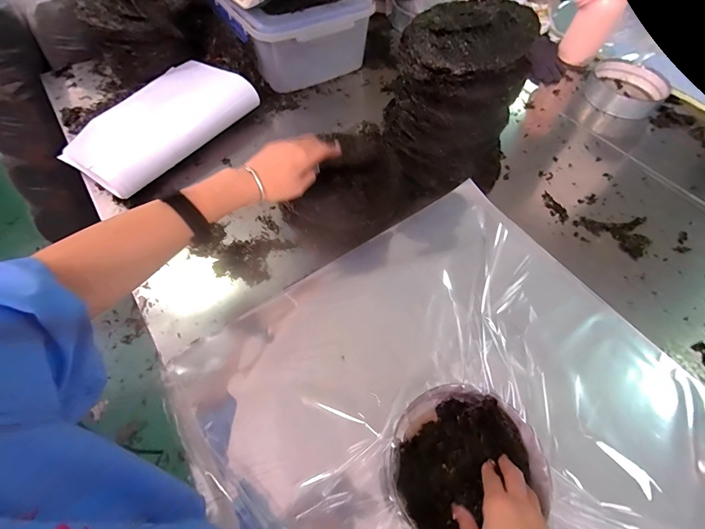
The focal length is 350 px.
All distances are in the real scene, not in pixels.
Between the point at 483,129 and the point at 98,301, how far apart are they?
0.624 metres

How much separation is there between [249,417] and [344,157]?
1.313 feet

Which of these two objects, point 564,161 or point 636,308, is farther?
point 564,161

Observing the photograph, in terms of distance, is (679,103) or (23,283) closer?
(23,283)

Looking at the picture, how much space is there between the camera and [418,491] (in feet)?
1.352

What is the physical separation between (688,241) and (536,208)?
10.80 inches

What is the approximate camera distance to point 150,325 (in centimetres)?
52.4

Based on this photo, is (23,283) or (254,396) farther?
(254,396)

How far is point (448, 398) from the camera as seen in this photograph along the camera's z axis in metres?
0.464

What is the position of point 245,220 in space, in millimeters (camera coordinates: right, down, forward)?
(-194, -79, 627)

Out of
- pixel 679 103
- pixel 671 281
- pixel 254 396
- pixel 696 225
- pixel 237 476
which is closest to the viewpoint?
pixel 237 476

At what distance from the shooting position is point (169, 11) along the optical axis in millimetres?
737

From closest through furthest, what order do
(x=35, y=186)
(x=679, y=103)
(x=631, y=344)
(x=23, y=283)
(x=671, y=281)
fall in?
(x=23, y=283), (x=631, y=344), (x=671, y=281), (x=679, y=103), (x=35, y=186)

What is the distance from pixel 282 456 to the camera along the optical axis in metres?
0.456

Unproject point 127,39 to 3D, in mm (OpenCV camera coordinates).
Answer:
(-461, -461, 710)

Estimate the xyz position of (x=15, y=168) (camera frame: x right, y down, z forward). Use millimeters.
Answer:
(-987, -280, 1015)

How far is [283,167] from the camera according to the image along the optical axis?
44.8 centimetres

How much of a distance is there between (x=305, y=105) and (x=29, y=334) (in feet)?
2.308

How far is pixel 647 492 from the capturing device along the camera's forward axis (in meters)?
0.434

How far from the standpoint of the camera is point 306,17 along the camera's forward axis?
715 millimetres

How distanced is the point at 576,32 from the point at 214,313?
1104 millimetres

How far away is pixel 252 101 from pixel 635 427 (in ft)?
2.823

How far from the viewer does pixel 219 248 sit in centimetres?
59.3
